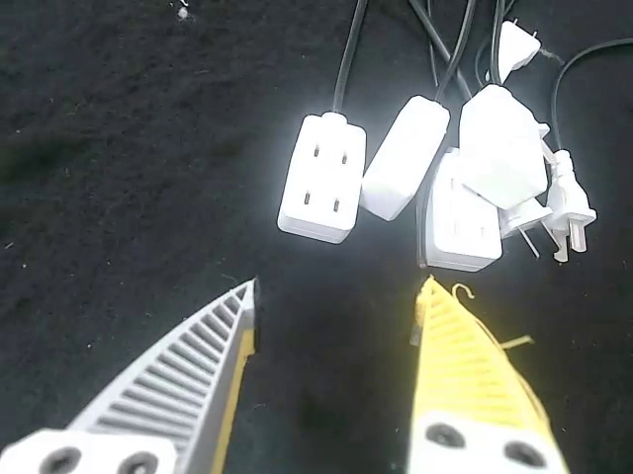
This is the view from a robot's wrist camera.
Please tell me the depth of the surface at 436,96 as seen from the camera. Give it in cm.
Approx. 22.0 cm.
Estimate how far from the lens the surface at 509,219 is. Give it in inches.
Approx. 7.8 in.
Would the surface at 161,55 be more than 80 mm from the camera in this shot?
Yes.
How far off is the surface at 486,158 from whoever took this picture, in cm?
Approx. 17.8 cm.
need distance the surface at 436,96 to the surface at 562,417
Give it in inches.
Approx. 6.0 in.
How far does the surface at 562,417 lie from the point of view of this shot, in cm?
Approx. 18.5 cm.
